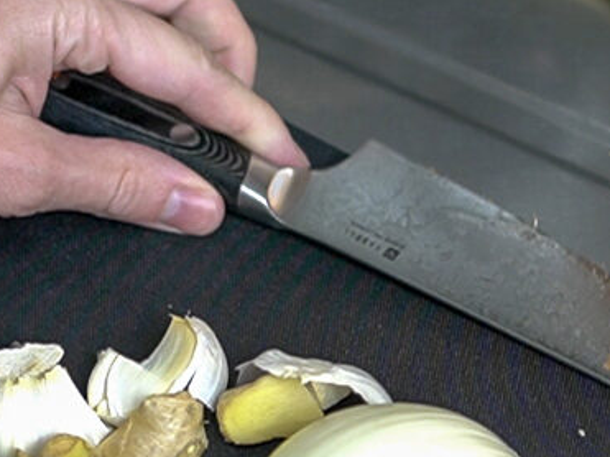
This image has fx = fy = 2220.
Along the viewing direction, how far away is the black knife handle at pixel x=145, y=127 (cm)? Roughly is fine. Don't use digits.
sixty-nine centimetres
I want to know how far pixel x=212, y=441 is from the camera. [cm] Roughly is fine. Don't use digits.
sixty-six centimetres
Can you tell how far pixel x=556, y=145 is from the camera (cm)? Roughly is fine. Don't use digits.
seventy-seven centimetres
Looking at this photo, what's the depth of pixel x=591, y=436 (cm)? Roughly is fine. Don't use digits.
sixty-six centimetres
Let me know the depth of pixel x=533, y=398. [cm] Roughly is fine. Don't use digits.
sixty-seven centimetres
